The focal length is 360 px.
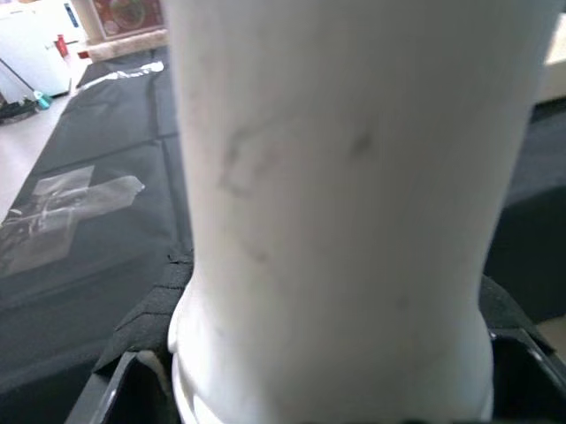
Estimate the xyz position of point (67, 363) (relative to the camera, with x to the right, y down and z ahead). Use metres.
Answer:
(-0.119, 0.081, 0.193)

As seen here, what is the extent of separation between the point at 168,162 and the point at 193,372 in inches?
12.96

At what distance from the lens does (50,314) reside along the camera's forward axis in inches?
8.74

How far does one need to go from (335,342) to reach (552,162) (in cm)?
28.0

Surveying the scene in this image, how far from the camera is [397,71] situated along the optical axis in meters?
0.050

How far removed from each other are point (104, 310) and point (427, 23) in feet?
0.757

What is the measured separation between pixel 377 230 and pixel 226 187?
2.6 centimetres

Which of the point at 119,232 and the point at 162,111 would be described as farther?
the point at 162,111

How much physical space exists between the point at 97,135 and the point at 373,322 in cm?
48.9

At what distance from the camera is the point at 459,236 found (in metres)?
0.063

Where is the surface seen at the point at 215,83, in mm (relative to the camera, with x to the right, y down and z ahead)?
(-12, -22, 59)

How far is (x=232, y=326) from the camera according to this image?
0.059m

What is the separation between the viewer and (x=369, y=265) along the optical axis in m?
0.060

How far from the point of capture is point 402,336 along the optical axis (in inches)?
2.44

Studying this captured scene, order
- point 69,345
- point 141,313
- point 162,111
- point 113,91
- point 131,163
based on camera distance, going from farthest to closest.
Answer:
point 113,91 > point 162,111 > point 131,163 > point 69,345 > point 141,313

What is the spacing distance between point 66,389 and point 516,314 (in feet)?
0.718

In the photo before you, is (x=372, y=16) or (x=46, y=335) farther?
(x=46, y=335)

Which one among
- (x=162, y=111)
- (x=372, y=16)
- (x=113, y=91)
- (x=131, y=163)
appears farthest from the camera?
(x=113, y=91)

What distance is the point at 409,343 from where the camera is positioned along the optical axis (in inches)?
2.31

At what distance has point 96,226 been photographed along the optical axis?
0.293 metres

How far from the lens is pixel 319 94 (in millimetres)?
50

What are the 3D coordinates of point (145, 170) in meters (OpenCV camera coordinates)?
(-0.143, -0.044, 0.359)

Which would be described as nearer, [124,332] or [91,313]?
[124,332]
